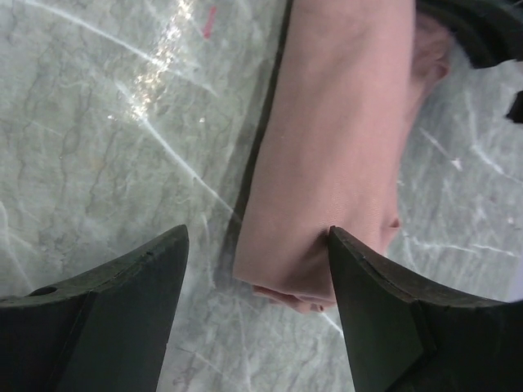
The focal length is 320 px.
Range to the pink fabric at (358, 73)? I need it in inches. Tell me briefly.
About 6 in.
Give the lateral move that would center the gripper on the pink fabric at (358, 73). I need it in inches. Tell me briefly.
Roughly 2 in right.
